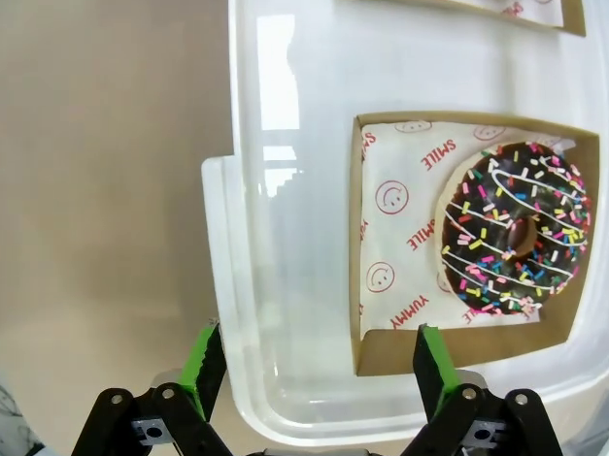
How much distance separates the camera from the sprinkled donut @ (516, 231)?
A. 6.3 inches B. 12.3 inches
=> A
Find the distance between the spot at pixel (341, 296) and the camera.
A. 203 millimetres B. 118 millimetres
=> A
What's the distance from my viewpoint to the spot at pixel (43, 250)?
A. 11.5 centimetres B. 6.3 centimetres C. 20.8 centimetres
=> C
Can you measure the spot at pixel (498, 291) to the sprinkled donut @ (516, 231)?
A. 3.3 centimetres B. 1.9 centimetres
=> A
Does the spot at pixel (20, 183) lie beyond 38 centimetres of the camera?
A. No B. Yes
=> A
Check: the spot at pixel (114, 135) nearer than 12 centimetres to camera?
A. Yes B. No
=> B
